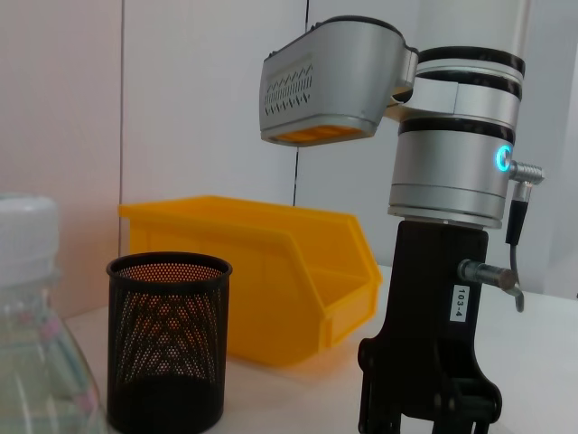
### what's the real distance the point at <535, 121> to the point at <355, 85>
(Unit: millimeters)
628 millimeters

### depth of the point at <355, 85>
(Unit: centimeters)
22.9 centimeters

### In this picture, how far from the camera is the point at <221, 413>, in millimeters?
386 millimeters

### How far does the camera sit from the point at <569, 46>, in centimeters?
73.7 centimeters

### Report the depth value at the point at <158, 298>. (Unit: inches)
13.1 inches

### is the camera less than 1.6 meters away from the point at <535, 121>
Yes

